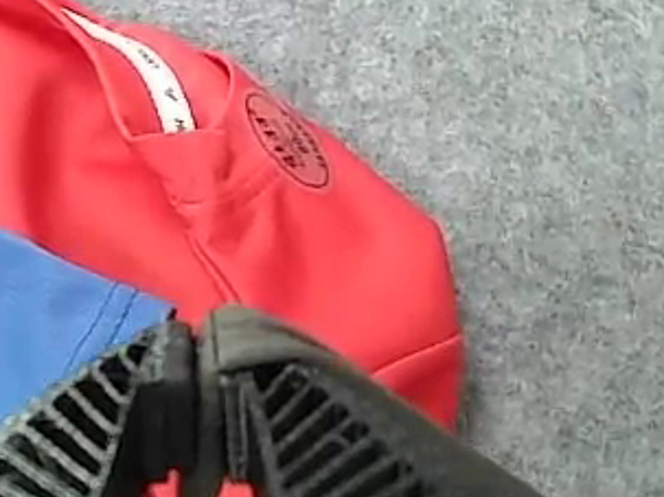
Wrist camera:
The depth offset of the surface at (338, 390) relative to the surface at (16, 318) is -5.2 in.
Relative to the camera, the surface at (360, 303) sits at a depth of 9.7 in.
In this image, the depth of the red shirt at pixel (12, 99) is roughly 11.0 in.
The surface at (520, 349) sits 11.2 in from the camera.
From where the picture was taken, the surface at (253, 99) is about 10.3 in away.
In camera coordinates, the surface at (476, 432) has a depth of 11.0 in.
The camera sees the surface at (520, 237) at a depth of 11.4 in.
